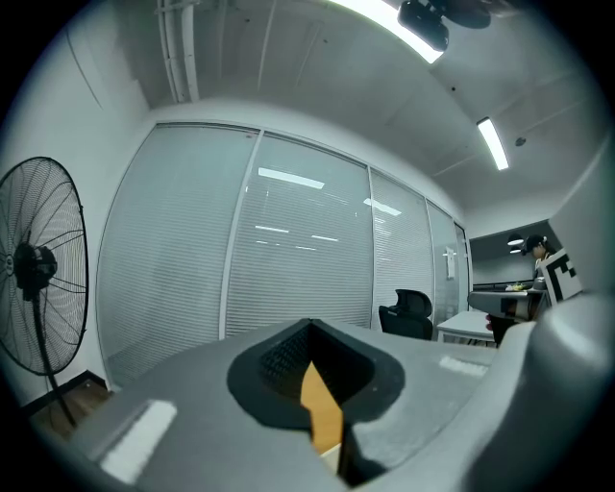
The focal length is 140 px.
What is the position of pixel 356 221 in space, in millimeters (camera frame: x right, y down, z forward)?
(389, -216, 1144)

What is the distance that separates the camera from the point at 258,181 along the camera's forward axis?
94.3 cm

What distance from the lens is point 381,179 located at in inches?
54.62

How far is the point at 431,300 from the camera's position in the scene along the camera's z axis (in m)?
1.377

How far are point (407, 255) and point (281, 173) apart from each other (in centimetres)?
140.6

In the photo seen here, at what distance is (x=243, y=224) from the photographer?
0.862 meters

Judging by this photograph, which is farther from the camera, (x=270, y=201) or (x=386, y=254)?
(x=386, y=254)

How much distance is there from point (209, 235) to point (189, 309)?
1.508 ft

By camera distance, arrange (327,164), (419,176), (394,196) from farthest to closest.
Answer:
(419,176) → (394,196) → (327,164)

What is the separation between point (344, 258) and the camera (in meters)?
1.047

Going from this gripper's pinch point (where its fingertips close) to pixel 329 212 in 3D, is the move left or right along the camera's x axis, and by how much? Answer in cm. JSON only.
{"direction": "right", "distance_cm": 14.9}

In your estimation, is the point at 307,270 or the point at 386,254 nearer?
the point at 307,270

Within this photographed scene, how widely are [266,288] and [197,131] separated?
1.409 metres

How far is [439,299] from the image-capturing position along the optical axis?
145.0cm

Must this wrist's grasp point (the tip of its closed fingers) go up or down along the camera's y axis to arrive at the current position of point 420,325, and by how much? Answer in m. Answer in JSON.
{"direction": "down", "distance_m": 0.372}

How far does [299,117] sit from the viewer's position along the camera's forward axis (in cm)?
118.5

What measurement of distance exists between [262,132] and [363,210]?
3.645ft

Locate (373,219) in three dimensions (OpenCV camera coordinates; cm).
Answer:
(57.4, -25.1, 121.0)

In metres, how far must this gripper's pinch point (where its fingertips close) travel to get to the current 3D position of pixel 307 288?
0.840

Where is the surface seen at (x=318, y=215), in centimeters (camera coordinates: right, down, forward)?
(7.4, -23.4, 103.9)

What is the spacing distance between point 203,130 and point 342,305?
71.13 inches

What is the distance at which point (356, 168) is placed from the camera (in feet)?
4.186

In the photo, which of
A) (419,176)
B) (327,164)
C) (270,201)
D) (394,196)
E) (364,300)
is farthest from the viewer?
(419,176)

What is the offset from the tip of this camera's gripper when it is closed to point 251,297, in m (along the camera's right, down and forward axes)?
(-0.347, 0.241, 0.694)

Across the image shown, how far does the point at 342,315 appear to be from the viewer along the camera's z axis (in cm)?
96.6

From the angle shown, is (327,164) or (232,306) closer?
(232,306)

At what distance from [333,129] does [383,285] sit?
166.1 centimetres
